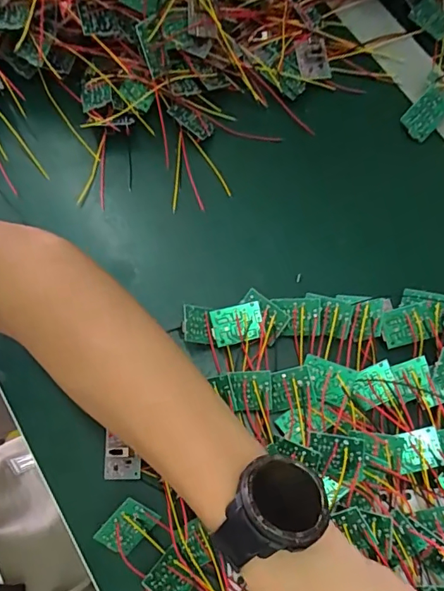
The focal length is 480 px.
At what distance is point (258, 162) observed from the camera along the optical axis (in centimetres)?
40.3

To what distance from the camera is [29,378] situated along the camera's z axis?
33.1cm

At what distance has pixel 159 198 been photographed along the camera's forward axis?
1.277 ft

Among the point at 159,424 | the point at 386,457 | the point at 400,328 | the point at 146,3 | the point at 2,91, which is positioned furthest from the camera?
the point at 2,91

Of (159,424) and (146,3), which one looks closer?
(159,424)

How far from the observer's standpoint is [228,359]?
34.0 cm

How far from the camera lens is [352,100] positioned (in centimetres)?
42.0

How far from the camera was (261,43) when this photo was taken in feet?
1.43

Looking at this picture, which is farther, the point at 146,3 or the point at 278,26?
the point at 278,26

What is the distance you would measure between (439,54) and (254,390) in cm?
35.4

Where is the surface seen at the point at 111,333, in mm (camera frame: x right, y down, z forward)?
(-61, 22, 264)

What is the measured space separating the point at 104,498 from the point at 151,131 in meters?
0.28

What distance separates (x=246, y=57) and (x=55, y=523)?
0.43 metres

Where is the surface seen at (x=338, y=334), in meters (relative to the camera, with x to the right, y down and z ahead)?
(0.082, 0.029, 0.333)

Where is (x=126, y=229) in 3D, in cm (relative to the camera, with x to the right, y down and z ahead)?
(-7.4, -4.8, 38.3)

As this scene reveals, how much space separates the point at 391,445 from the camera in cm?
29.4

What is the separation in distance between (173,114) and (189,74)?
0.119 feet

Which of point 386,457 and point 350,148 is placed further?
point 350,148

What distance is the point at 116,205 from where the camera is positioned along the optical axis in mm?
391

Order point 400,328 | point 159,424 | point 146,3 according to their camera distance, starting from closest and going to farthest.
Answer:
point 159,424
point 400,328
point 146,3

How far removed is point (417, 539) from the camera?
265mm

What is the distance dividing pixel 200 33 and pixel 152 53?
1.89 inches

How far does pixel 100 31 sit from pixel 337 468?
35.3 centimetres
